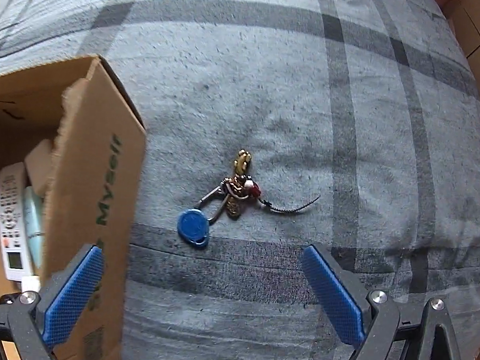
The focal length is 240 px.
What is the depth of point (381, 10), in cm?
25.3
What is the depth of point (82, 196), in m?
0.130
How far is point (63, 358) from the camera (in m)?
0.096
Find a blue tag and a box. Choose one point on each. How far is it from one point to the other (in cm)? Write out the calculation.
Blue tag: at (193, 227), depth ≈ 20.5 cm
Box: at (90, 185), depth ≈ 13.8 cm
Gap across the image ≈ 7.2 cm
Depth gap = 20.5 − 13.8 = 6.7 cm
Distance = √(gap across the image² + depth gap²) = √(7.2² + 6.7²) = 9.8 cm
